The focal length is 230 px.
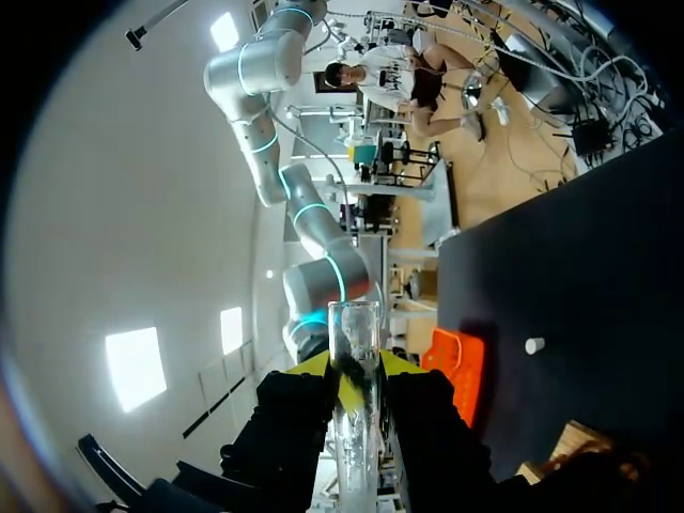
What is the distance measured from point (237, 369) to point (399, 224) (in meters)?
3.694

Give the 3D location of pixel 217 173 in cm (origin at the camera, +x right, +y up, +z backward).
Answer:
(-170.3, 118.0, -229.5)

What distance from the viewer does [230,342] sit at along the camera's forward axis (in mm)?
2706

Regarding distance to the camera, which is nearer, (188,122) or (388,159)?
(188,122)

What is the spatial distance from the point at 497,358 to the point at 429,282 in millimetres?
1924

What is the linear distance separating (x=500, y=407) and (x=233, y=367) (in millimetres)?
3364

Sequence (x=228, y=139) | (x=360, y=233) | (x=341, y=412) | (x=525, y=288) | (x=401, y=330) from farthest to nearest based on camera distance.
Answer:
1. (x=360, y=233)
2. (x=401, y=330)
3. (x=228, y=139)
4. (x=525, y=288)
5. (x=341, y=412)

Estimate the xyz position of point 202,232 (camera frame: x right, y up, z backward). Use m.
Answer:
(-1.707, 0.401, -2.138)

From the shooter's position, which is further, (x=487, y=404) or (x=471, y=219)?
(x=471, y=219)

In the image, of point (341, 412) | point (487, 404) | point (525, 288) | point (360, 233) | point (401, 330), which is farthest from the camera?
point (360, 233)

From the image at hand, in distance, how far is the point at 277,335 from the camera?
466.5 centimetres

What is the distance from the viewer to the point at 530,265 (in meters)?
0.273

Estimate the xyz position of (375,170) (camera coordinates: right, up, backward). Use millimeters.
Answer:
(246, 1091, -2374)

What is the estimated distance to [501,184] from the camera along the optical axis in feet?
4.064

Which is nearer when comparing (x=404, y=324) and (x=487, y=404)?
(x=487, y=404)

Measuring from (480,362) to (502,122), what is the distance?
154.9 centimetres

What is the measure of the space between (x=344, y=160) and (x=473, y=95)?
420.5cm

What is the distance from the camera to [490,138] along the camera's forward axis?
1269mm

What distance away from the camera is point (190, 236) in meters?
1.915

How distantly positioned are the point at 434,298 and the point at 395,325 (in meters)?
1.516

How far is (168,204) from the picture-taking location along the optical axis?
1497 millimetres

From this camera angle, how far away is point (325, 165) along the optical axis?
5.305 m

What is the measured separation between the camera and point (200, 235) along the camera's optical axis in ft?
6.862
